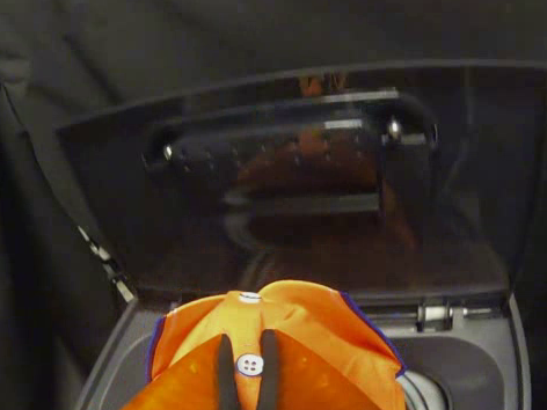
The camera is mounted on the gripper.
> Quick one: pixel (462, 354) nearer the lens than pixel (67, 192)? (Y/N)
Y
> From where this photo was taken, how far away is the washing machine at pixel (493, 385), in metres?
0.269 meters
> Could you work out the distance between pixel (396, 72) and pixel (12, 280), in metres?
0.824 meters
